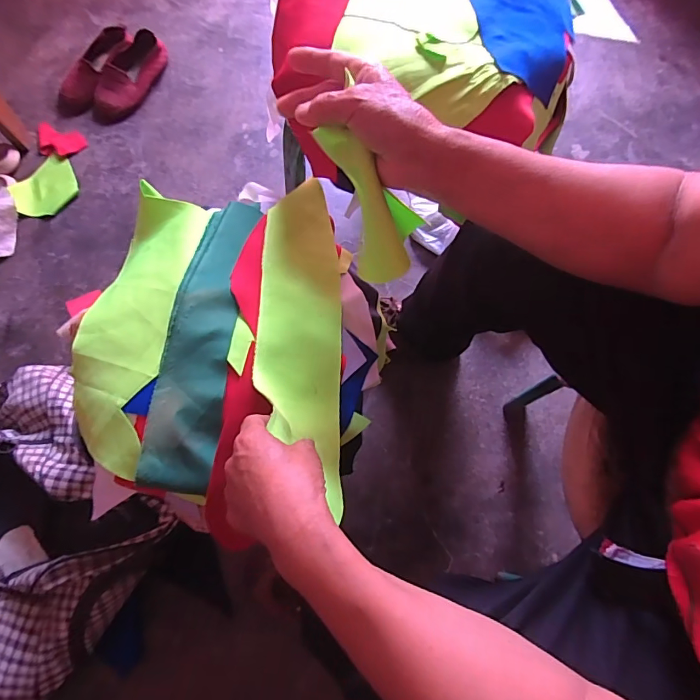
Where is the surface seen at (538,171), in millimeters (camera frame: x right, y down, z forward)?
(136, -129, 316)

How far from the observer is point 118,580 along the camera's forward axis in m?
0.578

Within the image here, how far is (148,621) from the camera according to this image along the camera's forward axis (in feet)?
2.095

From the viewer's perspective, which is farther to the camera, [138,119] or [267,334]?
[138,119]

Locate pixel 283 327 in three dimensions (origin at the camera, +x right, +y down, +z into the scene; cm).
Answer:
(-6.8, -2.3, 45.0)

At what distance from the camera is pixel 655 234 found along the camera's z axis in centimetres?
31.6

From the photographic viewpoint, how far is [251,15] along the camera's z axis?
3.504 ft

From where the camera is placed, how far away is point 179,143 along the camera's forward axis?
93.7cm

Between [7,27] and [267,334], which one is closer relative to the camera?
[267,334]

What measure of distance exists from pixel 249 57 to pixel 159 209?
729mm

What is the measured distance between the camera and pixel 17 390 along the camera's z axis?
69.6 cm

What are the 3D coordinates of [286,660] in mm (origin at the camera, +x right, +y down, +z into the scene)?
(-93, 453, 639)

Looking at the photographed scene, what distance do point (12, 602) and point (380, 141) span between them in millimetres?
744

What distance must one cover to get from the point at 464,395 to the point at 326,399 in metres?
0.416

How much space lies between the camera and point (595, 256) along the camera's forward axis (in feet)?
1.096

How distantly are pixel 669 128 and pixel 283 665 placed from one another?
4.262 ft

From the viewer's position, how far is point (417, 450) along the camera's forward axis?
747mm

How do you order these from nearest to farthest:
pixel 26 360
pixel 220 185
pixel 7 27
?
pixel 26 360 → pixel 220 185 → pixel 7 27

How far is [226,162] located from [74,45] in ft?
1.665

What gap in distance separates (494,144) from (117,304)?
15.81 inches

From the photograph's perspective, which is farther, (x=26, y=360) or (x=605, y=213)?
(x=26, y=360)

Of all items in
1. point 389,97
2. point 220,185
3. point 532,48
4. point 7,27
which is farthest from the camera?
point 7,27

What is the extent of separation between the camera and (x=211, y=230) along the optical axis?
49.5cm
